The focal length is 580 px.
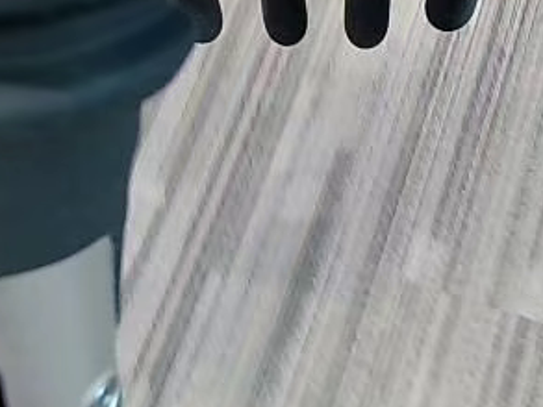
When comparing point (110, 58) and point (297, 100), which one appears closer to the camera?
point (110, 58)

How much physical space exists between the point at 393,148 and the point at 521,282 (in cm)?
18.6

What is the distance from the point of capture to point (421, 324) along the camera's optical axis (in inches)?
22.04

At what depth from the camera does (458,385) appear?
21.05 inches

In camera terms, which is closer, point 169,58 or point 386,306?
point 169,58

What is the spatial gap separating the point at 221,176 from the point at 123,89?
0.632 metres

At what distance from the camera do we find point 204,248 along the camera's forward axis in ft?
2.205

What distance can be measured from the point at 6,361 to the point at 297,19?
14.1cm

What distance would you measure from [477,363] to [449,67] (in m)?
0.306

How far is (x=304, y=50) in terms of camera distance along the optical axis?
2.261 ft

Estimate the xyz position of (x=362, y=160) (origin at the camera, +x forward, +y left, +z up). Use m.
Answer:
(0.625, -0.098, 0.048)

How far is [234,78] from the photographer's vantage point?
2.365 ft

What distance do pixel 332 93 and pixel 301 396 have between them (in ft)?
1.079

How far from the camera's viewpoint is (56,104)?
0.177 feet

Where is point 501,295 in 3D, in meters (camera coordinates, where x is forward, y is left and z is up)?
(0.539, -0.216, -0.086)

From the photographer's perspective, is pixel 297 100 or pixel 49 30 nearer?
pixel 49 30

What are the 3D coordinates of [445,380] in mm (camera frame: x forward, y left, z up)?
(540, -161, -163)

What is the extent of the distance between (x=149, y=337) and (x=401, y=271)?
0.958 feet

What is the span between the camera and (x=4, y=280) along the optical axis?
0.061m

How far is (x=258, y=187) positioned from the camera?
667 mm

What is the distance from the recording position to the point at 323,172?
639mm
